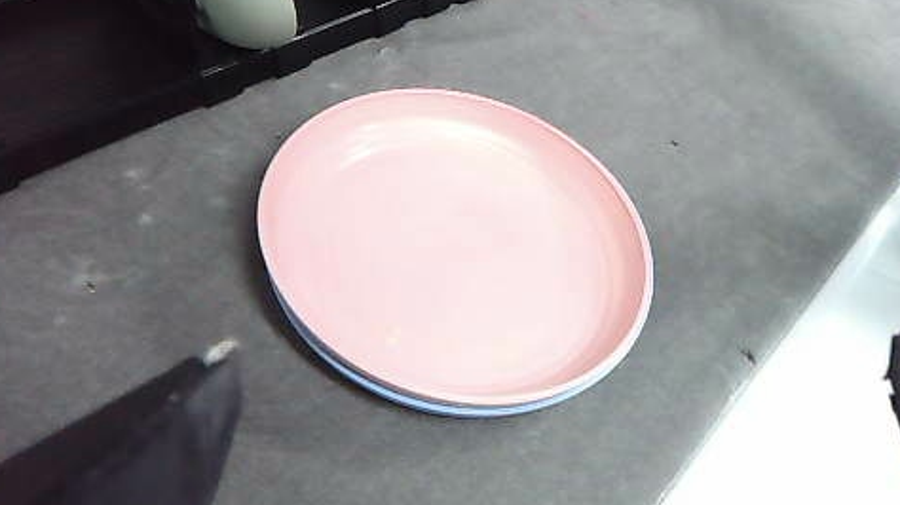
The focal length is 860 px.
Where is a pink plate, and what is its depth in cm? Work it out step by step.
Pixel: (449, 242)
Edge pixels: (262, 184), (646, 312)
Size in the image = sqrt((646 - 262)**2 + (312 - 184)**2) = 405 px
Actual size ~ 20.0 cm
Depth = focal length * actual size / size in the image = 860 * 20.0 / 405 = 42.5 cm
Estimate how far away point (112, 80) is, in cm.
48.4
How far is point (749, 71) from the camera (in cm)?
66.6
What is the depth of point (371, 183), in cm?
47.4
